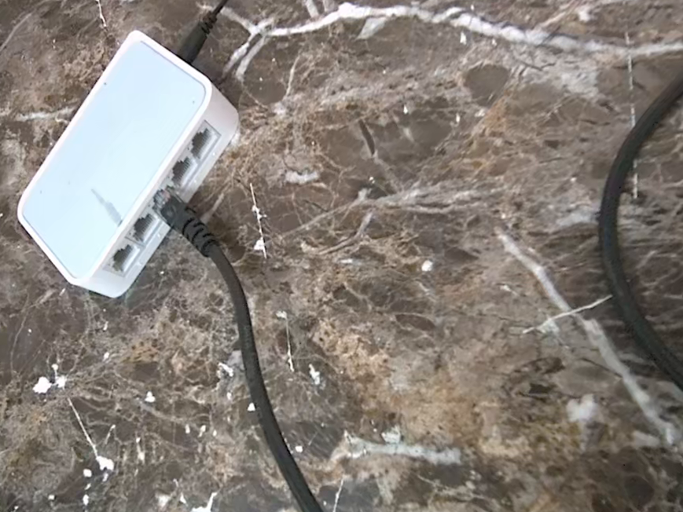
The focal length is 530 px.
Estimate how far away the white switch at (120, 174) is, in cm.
22.8
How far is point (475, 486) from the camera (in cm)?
17.1
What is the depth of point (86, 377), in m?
0.247
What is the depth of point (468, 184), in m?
0.195
